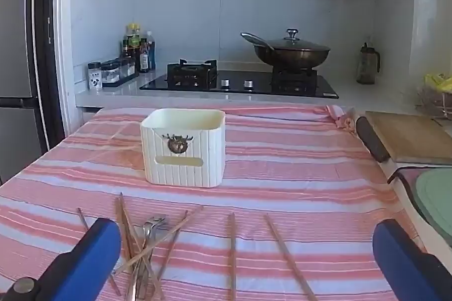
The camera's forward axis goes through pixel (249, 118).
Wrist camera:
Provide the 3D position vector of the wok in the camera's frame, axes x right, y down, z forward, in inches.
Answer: (6.8, -11.3, 44.5)
